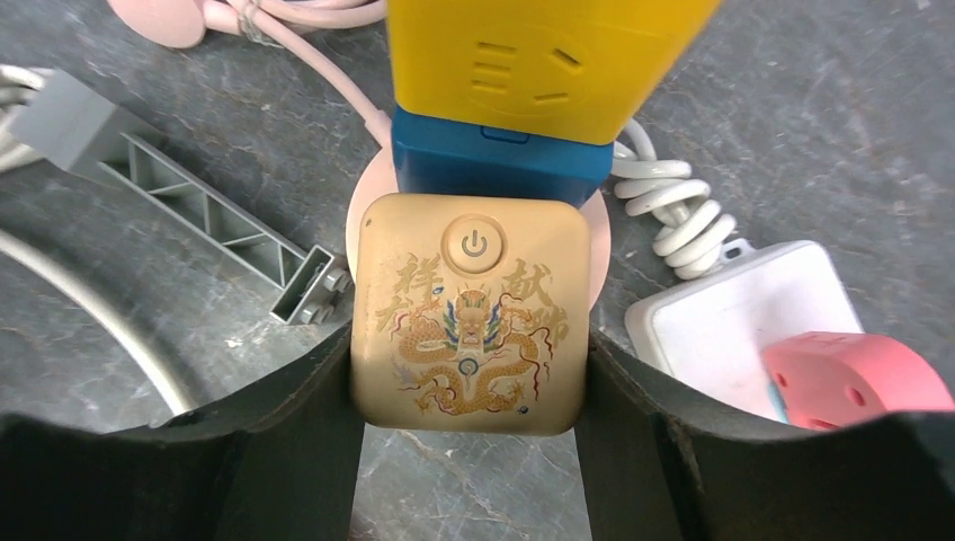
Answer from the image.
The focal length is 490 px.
Which is the more faraway one, the white power strip or the blue cube socket? Return JSON.
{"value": "white power strip"}

In this image, is the beige dragon adapter narrower than 3 centimetres? Return JSON.
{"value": false}

depth of the beige dragon adapter
Give it in centimeters. Return JSON.
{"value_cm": 11.4}

